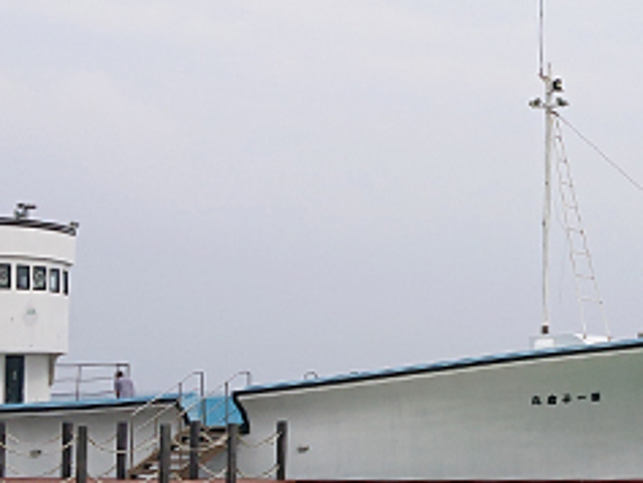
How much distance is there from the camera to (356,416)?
2614 centimetres

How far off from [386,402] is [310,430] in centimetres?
148

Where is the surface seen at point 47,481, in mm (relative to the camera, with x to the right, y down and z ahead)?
(-4750, 4165, 25796)

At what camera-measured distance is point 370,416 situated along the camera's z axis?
26.1 metres

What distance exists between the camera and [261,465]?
26.6 metres

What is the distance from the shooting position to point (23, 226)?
28.1 metres

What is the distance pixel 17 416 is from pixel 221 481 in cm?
393

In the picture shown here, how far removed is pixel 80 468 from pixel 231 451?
2.81 metres

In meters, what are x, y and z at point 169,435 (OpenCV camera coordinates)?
(-2.40, 3.06, 23.62)

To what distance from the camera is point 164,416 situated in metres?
26.3

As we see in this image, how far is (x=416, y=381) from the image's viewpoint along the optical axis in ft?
84.0

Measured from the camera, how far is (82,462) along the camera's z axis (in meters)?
23.0

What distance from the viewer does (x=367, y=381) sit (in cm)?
2574

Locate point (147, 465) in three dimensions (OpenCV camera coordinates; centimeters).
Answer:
(-303, 391, 2608)

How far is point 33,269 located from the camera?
28087 millimetres
